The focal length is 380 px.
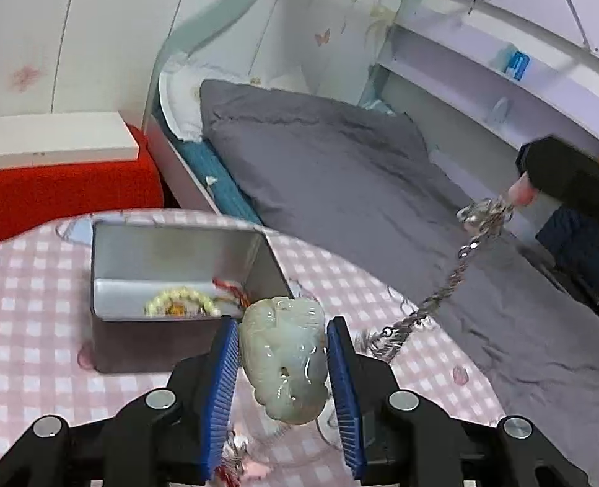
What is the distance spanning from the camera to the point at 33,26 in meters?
0.856

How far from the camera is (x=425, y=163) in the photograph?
1566 mm

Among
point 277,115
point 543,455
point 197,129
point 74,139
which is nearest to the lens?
point 543,455

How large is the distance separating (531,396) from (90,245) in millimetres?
852

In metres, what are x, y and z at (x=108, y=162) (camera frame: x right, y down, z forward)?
(-0.578, -0.243, 1.048)

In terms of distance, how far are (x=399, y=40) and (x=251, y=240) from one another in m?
1.841

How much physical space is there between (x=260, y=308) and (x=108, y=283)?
0.227 metres

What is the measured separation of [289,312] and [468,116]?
1.612 metres

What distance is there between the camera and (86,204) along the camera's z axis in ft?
3.437

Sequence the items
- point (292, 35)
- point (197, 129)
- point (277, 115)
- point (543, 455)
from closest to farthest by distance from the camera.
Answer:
point (543, 455) → point (197, 129) → point (277, 115) → point (292, 35)

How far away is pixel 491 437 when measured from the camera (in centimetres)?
7.0

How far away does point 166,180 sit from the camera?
48.13 inches

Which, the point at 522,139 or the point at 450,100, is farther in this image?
the point at 450,100

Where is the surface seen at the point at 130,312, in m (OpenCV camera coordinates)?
(-0.136, 0.056, 0.285)

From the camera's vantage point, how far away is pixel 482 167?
1542mm

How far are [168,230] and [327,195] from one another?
768 mm

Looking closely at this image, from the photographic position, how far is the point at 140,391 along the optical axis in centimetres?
23.9

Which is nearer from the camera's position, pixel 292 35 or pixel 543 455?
pixel 543 455

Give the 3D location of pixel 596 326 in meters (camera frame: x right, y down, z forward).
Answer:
(0.912, 0.258, 0.894)

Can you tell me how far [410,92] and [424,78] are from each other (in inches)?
5.84

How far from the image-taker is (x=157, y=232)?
11.24 inches

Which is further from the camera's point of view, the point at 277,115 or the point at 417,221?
the point at 277,115

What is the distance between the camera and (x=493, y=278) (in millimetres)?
982
